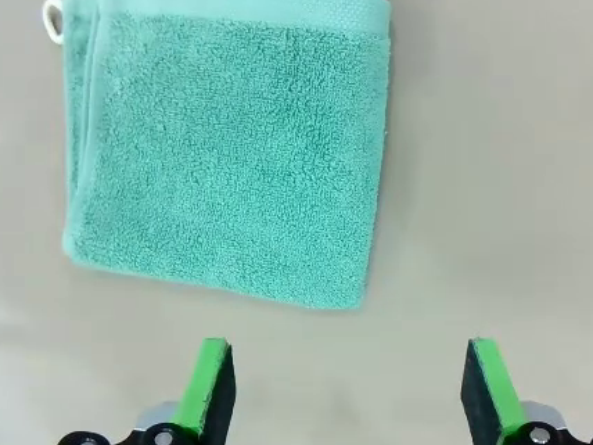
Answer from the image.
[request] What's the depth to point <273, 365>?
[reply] 31.4 centimetres
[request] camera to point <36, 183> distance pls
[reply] 30.2 centimetres
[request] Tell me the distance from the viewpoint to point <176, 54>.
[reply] 26.0 centimetres
